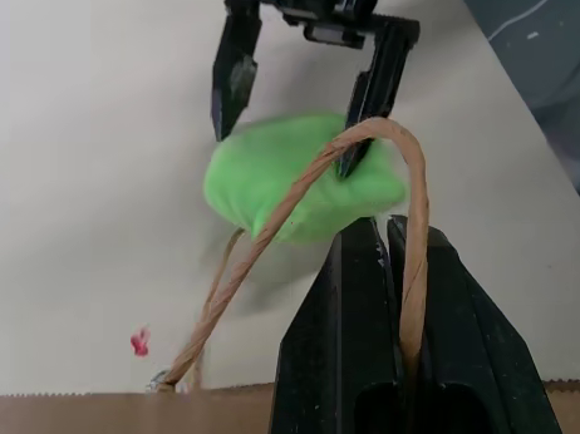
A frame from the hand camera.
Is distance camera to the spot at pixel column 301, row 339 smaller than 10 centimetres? Yes.
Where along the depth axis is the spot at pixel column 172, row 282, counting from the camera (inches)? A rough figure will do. Somewhere near 11 inches.
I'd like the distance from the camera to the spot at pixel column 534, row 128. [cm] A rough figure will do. 29 centimetres.
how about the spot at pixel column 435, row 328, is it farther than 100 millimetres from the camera No.
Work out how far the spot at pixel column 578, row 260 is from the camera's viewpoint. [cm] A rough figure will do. Depth: 25 centimetres.
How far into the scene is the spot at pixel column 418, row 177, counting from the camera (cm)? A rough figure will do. Around 7 centimetres.
